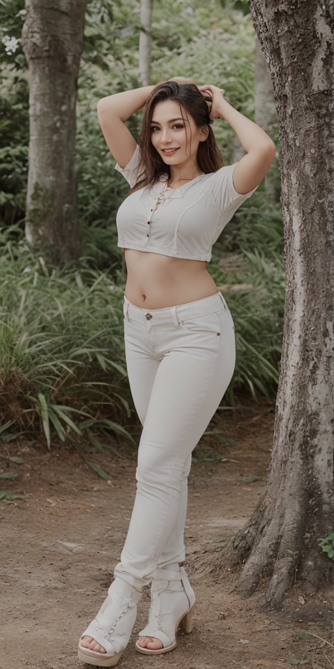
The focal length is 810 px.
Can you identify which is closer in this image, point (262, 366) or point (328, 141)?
point (328, 141)

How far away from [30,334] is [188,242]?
298 cm

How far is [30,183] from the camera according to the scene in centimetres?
751

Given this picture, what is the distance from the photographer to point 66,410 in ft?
17.9

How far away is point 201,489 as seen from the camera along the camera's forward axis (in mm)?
5418

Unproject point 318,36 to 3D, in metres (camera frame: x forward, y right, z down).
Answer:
(3.16, 0.59, -1.16)

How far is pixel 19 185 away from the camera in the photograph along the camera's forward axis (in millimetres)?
9398

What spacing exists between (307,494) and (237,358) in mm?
3293

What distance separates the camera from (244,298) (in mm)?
7566

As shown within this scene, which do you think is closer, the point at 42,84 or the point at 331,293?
the point at 331,293

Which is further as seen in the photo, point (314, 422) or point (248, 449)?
point (248, 449)

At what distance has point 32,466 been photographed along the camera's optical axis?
5191mm

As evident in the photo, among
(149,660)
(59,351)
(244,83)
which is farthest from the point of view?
(244,83)

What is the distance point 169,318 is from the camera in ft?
9.43

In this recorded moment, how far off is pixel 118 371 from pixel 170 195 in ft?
9.75

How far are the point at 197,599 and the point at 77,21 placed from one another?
220 inches

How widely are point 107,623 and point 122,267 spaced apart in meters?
5.53

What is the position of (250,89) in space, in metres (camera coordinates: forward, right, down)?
(16.70, 1.73, -5.03)

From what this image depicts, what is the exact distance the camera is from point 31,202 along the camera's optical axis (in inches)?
295

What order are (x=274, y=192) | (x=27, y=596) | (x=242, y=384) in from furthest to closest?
(x=274, y=192) → (x=242, y=384) → (x=27, y=596)

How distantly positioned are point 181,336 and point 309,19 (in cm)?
136

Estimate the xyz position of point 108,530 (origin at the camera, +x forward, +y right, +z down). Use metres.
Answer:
(4.54, -0.33, 1.10)

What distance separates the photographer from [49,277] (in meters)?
6.75
